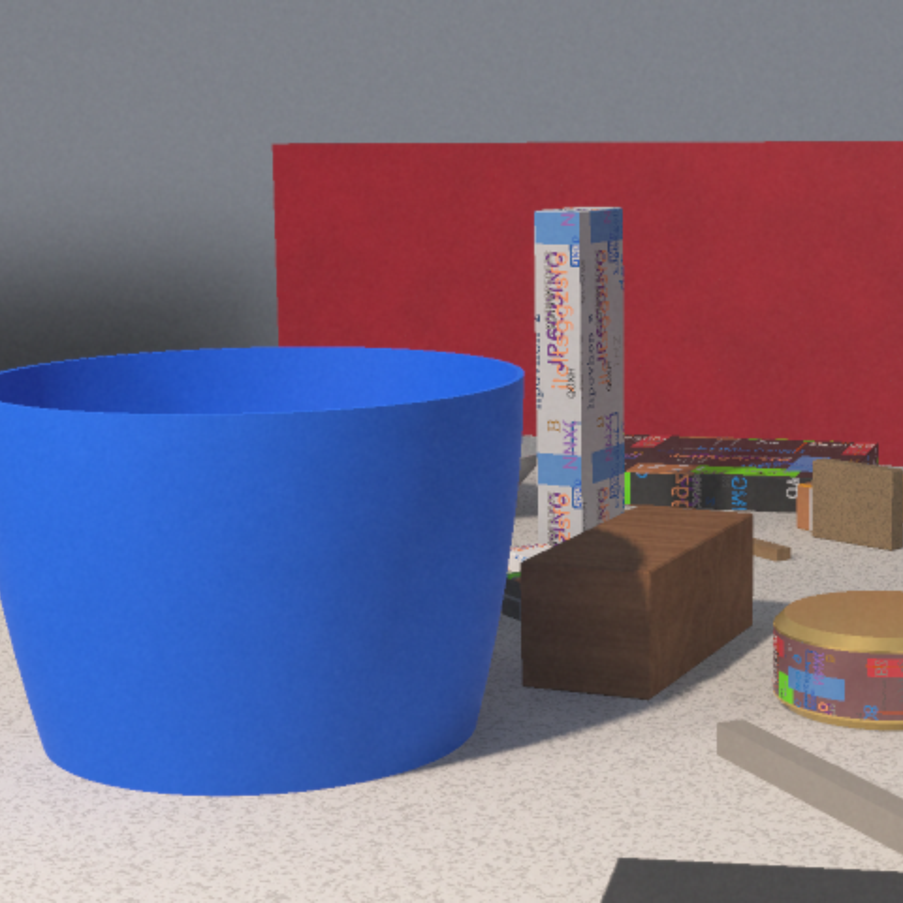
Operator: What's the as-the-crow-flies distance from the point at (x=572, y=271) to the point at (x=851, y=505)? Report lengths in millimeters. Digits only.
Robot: 197
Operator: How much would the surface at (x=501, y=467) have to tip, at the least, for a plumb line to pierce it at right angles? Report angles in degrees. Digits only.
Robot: 85
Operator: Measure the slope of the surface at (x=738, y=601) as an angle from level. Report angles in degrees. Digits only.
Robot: 90
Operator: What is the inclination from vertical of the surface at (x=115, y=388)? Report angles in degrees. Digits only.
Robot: 2
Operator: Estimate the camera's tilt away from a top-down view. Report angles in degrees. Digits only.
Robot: 81
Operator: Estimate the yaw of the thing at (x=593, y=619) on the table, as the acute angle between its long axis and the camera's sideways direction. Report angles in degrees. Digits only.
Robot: 64
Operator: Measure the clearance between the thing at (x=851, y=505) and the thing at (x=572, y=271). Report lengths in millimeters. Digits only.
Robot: 103
